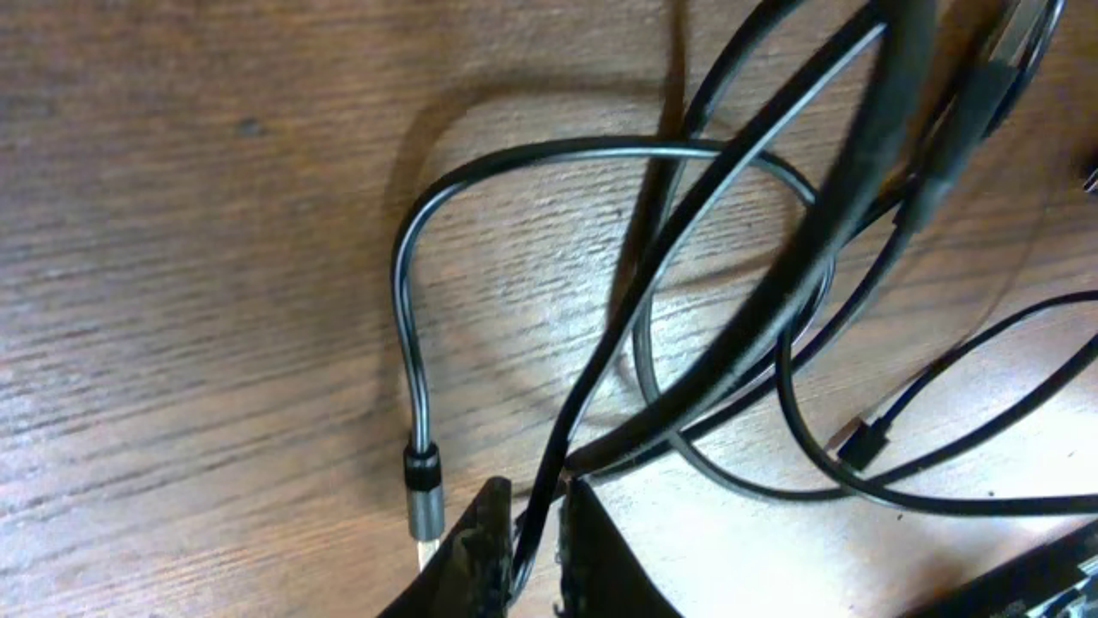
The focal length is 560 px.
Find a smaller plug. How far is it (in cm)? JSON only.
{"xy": [867, 440], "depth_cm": 20.1}
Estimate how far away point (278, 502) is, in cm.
11.6
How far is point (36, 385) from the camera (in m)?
0.09
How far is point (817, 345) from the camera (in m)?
0.16
